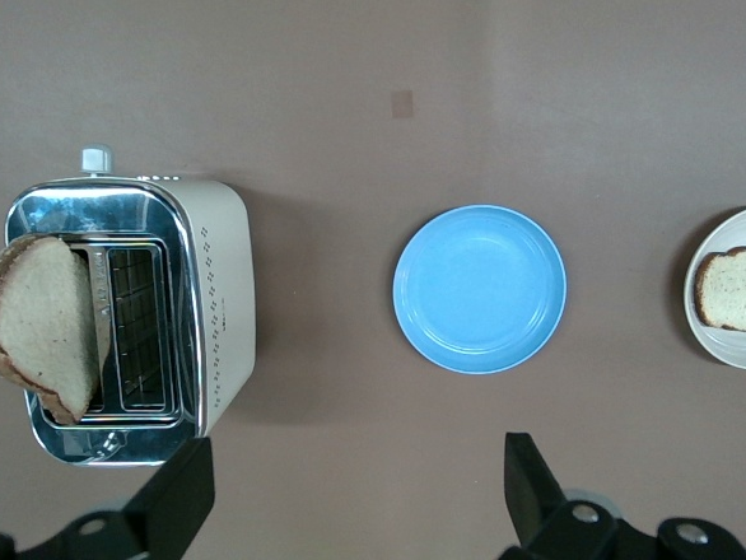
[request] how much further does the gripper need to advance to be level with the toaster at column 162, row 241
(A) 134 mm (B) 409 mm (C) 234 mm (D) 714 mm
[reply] C
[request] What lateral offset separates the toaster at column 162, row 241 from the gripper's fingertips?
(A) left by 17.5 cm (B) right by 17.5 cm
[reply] A
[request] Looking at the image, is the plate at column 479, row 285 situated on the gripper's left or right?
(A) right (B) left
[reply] A
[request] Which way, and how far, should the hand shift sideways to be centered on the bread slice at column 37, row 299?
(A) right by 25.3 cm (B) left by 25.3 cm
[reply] B
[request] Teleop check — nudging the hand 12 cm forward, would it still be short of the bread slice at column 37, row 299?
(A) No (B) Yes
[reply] B
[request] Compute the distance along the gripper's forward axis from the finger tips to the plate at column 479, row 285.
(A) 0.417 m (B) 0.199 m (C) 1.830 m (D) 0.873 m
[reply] A
